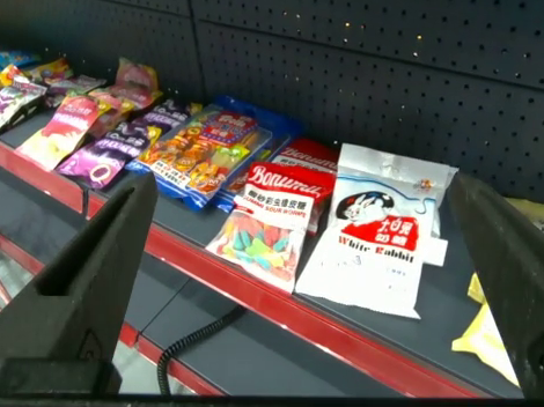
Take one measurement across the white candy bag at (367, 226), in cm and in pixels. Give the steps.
Physical size ≈ 12.5 cm
Opposite edges: (329, 217), (433, 244)
Apparent size = √((433 − 329)² + (244 − 217)²) = 107 px
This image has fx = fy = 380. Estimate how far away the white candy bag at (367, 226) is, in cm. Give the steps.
Distance = focal length × physical size ÷ apparent size = 380 × 12.5 ÷ 107 = 44.4 cm
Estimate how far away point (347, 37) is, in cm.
52.6
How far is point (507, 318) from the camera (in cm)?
9.4
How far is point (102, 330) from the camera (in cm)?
8.7
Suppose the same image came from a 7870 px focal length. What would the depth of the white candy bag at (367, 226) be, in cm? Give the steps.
Distance = focal length × physical size ÷ apparent size = 7870 × 12.5 ÷ 107 = 919.4 cm
